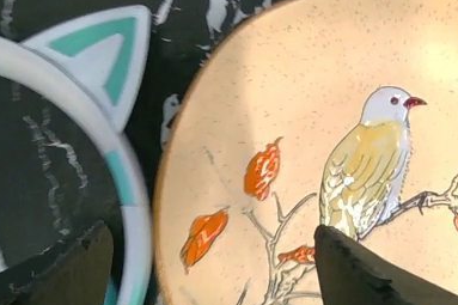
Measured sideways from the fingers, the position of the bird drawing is 0.067 metres right.
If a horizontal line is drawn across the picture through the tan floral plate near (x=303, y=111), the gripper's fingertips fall below it.
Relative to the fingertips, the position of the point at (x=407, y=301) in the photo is lower.
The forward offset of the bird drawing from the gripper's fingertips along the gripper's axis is 0.056 metres.
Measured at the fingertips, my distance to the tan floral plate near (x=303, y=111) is 0.081 metres.
